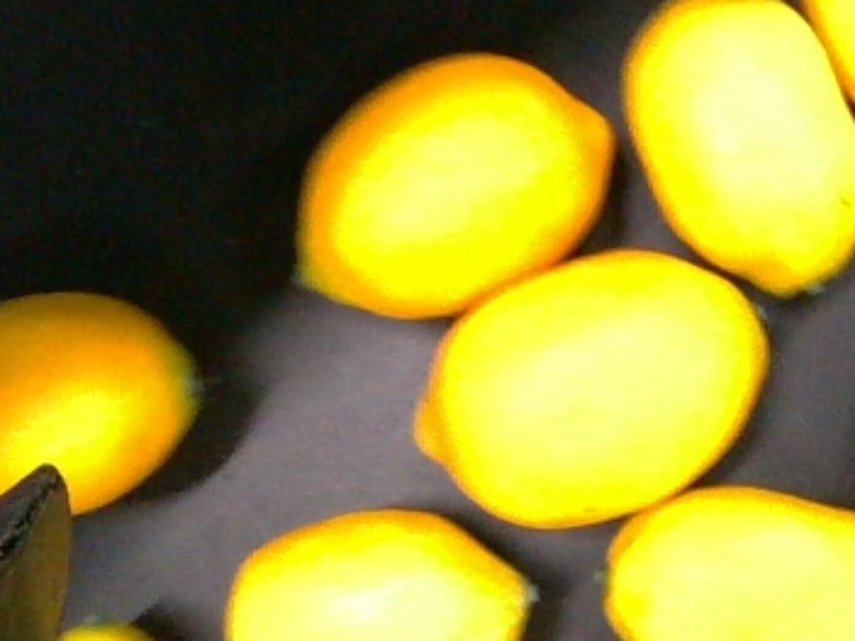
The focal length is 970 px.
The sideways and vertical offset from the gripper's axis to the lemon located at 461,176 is 0.9 cm right and 2.3 cm down.
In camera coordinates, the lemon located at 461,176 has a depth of 23.2 cm.
